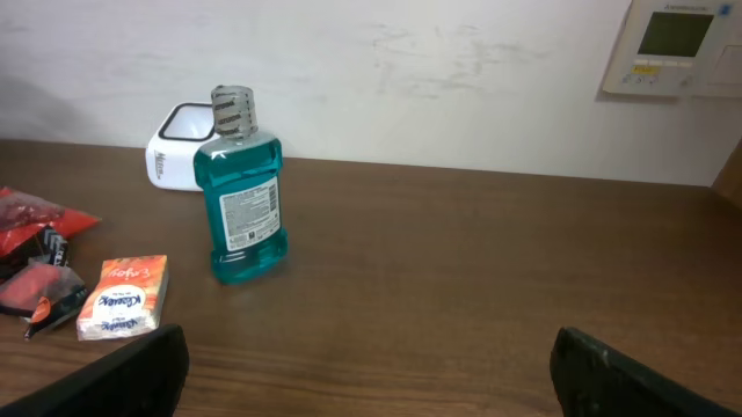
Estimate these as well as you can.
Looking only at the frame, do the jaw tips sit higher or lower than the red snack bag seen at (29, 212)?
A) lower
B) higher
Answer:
A) lower
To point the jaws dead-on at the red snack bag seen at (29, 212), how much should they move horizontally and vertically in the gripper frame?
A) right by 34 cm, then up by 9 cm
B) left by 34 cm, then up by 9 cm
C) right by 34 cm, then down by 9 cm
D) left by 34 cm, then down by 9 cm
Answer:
D) left by 34 cm, then down by 9 cm
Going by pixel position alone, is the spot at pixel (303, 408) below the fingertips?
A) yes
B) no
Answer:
A) yes
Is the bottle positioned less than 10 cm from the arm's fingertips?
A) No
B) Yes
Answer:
A) No
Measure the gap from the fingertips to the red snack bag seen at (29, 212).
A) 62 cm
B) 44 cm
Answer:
B) 44 cm
